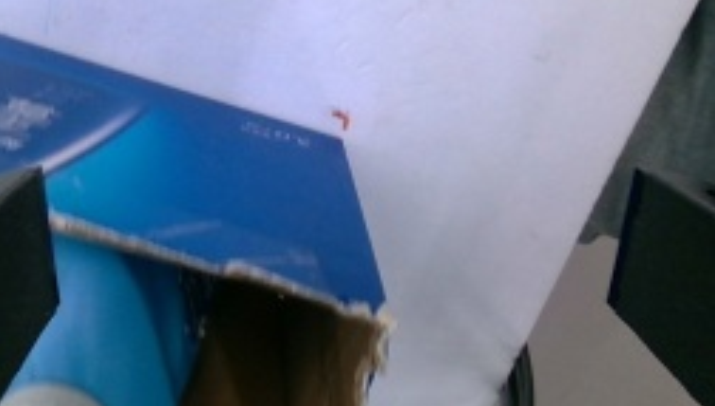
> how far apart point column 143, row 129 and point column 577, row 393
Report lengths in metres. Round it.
1.16 m.
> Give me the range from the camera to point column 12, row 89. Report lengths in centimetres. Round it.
21 cm.
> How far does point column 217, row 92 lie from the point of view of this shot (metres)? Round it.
0.30 m.
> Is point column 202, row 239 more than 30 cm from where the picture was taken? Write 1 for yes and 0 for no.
0
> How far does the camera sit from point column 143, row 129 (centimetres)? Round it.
23 cm.
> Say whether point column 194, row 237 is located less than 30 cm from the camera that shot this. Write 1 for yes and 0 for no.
1
